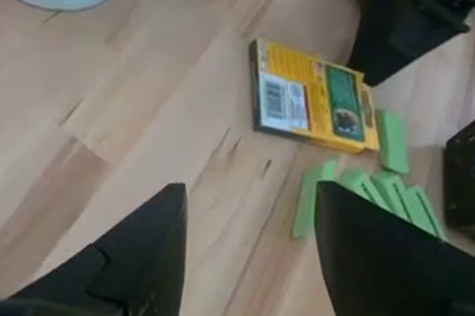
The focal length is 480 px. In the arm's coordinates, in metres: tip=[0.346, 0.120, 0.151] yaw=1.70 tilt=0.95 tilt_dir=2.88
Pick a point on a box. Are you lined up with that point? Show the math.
Box: at (313, 107)
Spot straight below the gripper: (76, 298)
Offset right in the image ≈ 0.156 m
Offset up in the image ≈ 0.145 m
Image right, in the arm's axes = (cos(yaw), sin(yaw)) = (cos(1.70), sin(1.70)) = (-0.129, 0.992)
Image up, in the arm's axes = (-sin(yaw), cos(yaw)) = (-0.992, -0.129)
Move = offset right * image right + offset up * image up = 0.156 * (-0.129, 0.992) + 0.145 * (-0.992, -0.129) = (-0.164, 0.136) m
New position = tip + move = (0.346, 0.120) + (-0.164, 0.136) = (0.182, 0.256) m
Length of the move = sqrt((-0.164)^2 + 0.136^2) = 0.213 m
Lined up (within 0.02 m)? 0.213 >= 0.02, so no
